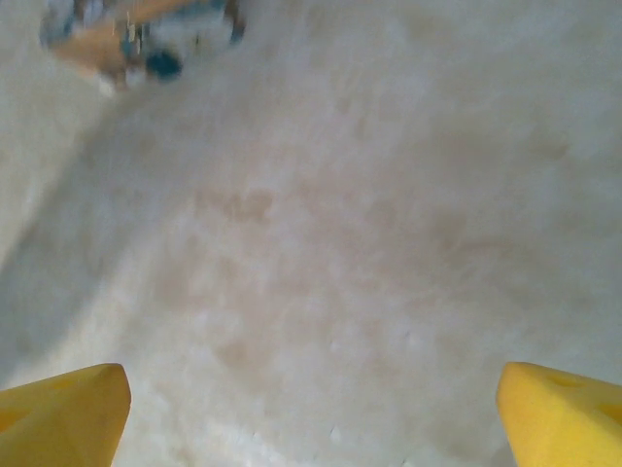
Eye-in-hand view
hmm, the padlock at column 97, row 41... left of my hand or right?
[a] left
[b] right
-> [a] left
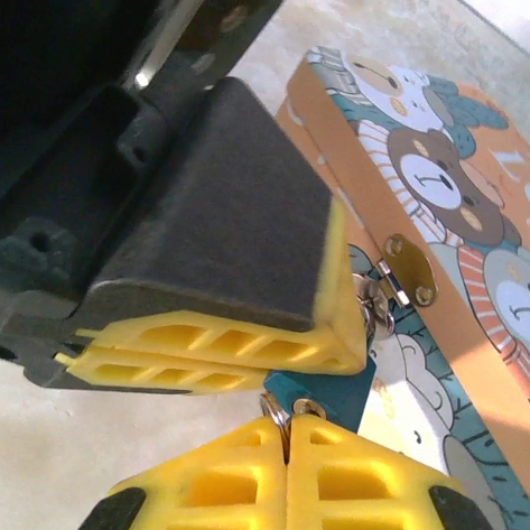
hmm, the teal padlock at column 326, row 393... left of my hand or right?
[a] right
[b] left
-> [a] right
